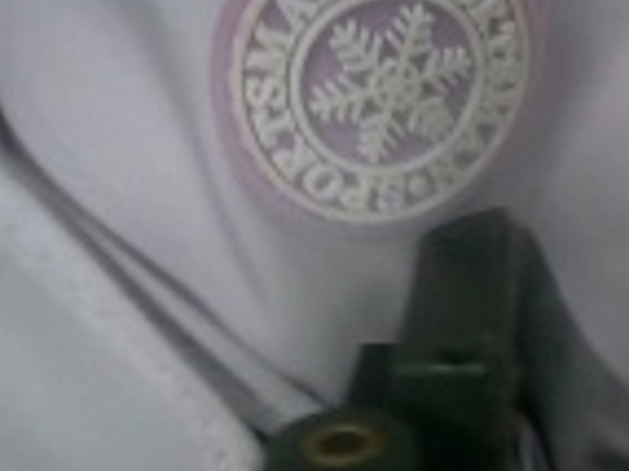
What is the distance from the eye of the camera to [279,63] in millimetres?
84

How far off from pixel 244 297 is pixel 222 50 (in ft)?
0.070

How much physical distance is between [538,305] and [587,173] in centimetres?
1.3

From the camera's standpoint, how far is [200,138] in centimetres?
8.6

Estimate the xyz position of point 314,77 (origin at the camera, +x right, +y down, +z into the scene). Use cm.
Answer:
(0.0, -1.4, 8.4)

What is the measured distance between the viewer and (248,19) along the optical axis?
8.4 cm

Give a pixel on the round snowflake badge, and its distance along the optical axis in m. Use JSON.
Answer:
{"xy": [380, 72], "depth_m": 0.083}

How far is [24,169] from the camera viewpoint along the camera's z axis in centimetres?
8.7

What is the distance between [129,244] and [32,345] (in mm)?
11

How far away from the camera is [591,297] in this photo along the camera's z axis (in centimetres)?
8.4

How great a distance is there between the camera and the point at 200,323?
0.086 metres

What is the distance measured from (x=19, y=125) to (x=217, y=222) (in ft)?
0.060

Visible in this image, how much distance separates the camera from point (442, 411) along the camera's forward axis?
69 mm

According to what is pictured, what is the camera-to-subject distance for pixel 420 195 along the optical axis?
86 millimetres

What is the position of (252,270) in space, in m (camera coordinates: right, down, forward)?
(-0.005, 0.003, 0.087)
